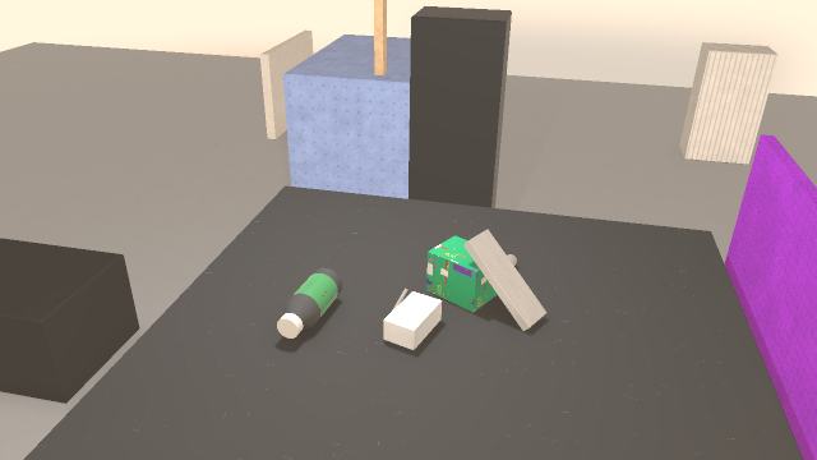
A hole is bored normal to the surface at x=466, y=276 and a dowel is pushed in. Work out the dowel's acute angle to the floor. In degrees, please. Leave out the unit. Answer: 1
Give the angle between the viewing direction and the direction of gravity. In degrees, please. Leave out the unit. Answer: 62
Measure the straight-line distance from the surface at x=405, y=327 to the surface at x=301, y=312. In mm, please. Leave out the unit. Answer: 133
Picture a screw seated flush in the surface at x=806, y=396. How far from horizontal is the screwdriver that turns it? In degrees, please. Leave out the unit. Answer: 0
